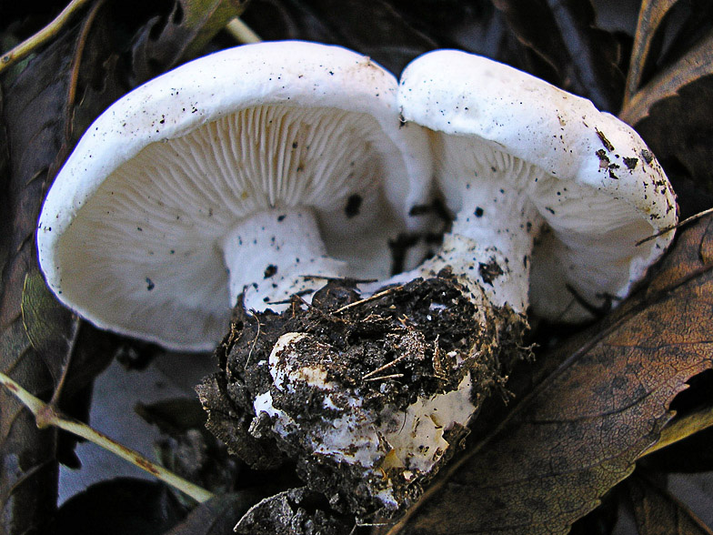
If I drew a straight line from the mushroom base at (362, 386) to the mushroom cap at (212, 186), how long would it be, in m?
0.050 metres
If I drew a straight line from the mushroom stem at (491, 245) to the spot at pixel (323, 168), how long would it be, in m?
0.037 metres
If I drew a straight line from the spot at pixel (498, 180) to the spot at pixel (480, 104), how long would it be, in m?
0.027 metres
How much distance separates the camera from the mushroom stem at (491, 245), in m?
0.152 metres
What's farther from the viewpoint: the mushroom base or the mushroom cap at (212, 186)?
the mushroom cap
